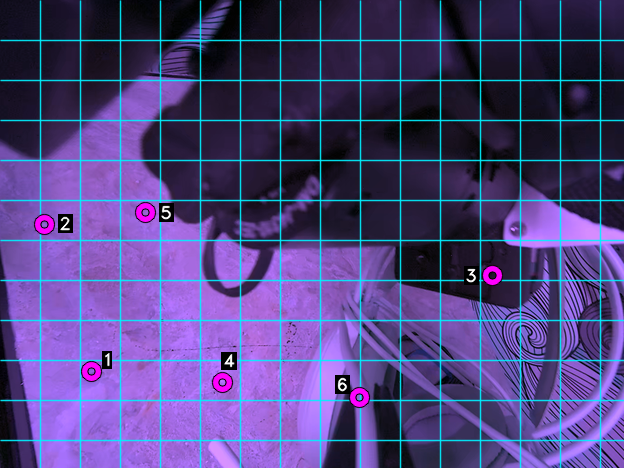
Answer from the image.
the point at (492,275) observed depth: 122 mm
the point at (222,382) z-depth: 444 mm
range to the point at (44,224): 449 mm
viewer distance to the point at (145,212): 497 mm
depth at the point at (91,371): 406 mm
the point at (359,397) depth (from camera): 84 mm
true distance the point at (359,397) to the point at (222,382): 408 mm
